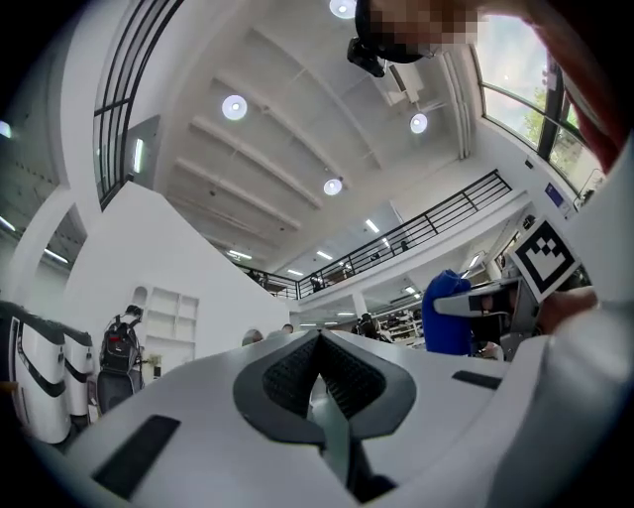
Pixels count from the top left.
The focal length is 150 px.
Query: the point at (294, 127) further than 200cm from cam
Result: Yes.
